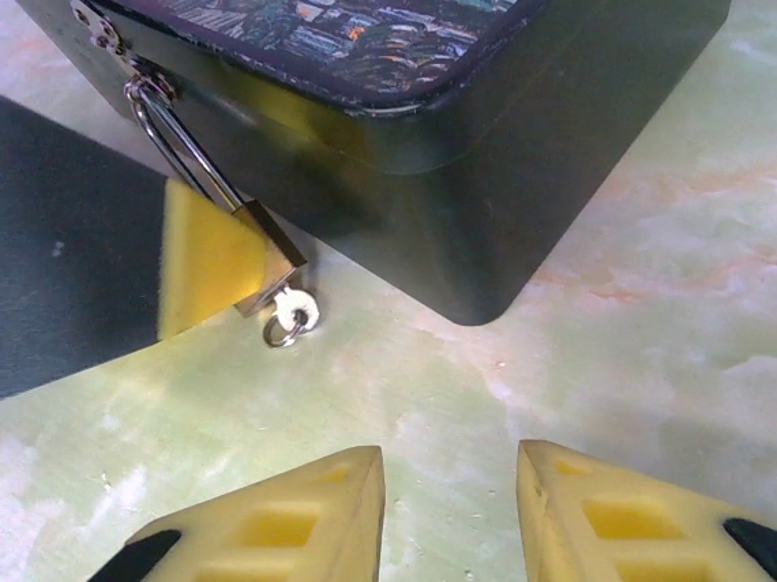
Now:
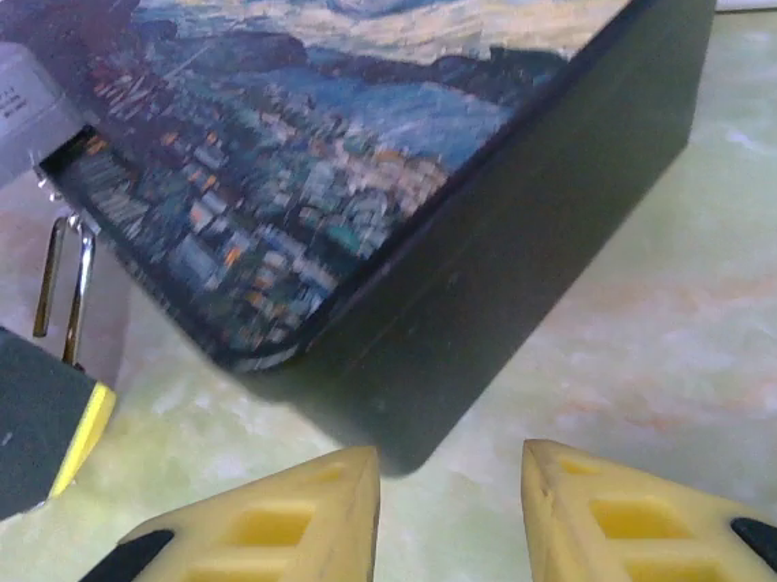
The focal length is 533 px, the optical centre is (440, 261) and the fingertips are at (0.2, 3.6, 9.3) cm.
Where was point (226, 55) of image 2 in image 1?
out of view
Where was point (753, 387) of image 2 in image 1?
[718, 269]
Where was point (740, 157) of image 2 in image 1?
[744, 64]
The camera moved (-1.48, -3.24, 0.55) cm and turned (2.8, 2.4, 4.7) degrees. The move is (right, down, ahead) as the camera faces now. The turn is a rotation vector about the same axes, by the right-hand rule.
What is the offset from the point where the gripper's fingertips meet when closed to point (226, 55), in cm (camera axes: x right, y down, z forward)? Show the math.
Match in image 1: out of view, so can't triangulate
Depth ≈ 15.1 cm
Right of the camera = (x - centre x) * depth / focal length = (226 - 440) * 15.1 / 533 = -6.1 cm
Down from the camera = (y - centre y) * depth / focal length = (55 - 261) * 15.1 / 533 = -5.8 cm
Offset = (right, down, depth) - fingertips = (-6.1, -5.8, 15.1) - (0.2, 3.6, 9.3) = (-6.3, -9.4, 5.8) cm
Would closing now pinch that exact spot? no
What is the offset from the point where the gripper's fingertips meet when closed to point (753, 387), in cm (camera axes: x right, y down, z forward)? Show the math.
Match in image 1: (718, 269)
Lens distortion: small
Without the rotation = (718, 269) rotated by (-2.8, -2.4, -4.7) degrees = (691, 273)
Disparity in y = 273 - 387 = -114 px
Pixels from centre = 273 - 261 = 12 px
Depth = (focal length * move down - pixels from centre * move ahead) / disparity = (533 * (-3.24) - 12 * 0.55) / (-114) = (-1726.92 - 6.6) / (-114) = -1733.52 / (-114) = 15.2 cm
Right of the camera = (x - centre x) * depth / focal length = (753 - 440) * 15.2 / 533 = 8.9 cm
Down from the camera = (y - centre y) * depth / focal length = (387 - 261) * 15.2 / 533 = 3.6 cm
Offset = (right, down, depth) - fingertips = (8.9, 3.6, 15.2) - (0.2, 3.6, 9.3) = (8.7, 0.0, 5.9) cm
Would closing now pinch that exact spot? no
